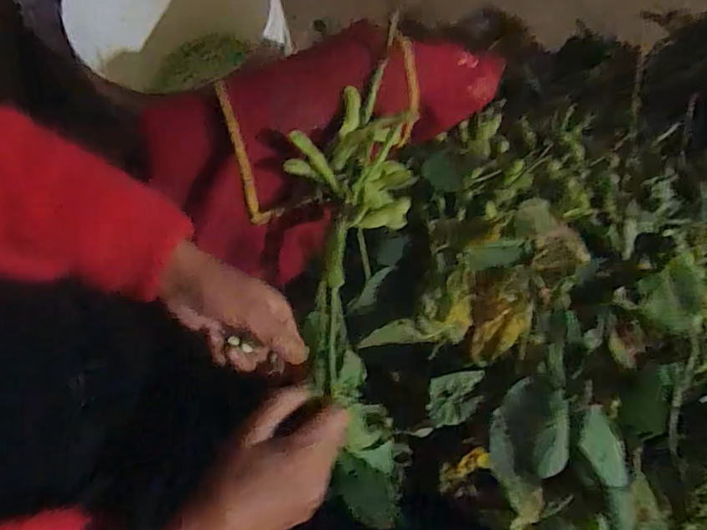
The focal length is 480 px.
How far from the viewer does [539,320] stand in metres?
0.420

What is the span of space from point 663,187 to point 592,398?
0.208 m

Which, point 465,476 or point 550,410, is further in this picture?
point 465,476

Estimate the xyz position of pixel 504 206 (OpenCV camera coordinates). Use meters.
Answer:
(0.140, -0.054, 0.442)

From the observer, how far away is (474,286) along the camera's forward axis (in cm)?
42.5

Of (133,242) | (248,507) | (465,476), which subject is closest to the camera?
(248,507)

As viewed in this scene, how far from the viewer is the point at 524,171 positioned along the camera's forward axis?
0.456m

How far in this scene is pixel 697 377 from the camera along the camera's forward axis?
0.433 metres

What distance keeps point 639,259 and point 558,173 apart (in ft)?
0.345

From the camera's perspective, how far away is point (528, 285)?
42.4cm

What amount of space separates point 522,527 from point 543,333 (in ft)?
0.522

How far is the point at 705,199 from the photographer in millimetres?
455

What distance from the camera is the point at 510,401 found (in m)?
0.394

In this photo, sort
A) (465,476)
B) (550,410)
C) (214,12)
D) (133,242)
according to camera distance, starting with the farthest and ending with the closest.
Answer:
(214,12) → (465,476) → (550,410) → (133,242)

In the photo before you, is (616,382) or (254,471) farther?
(616,382)

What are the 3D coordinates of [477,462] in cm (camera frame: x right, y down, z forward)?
(10.9, 17.3, 42.3)

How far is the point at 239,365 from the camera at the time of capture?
0.368m

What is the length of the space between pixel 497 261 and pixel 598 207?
0.107 meters

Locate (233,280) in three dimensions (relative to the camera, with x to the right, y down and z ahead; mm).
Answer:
(-90, 12, 359)

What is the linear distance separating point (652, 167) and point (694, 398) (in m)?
0.215

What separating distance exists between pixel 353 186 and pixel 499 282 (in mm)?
156

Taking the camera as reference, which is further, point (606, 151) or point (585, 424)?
point (606, 151)

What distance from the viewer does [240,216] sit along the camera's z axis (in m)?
0.425
